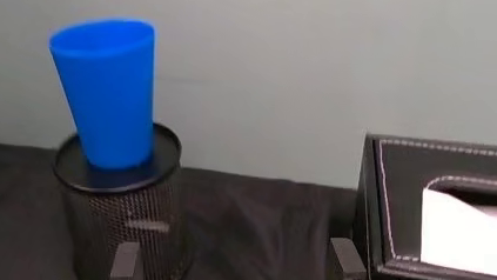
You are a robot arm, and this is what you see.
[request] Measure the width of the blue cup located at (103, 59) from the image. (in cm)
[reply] roughly 5.0 centimetres
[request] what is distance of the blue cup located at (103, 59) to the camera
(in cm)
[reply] roughly 25.0 centimetres
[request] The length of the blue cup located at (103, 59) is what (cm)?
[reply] roughly 9.5 centimetres
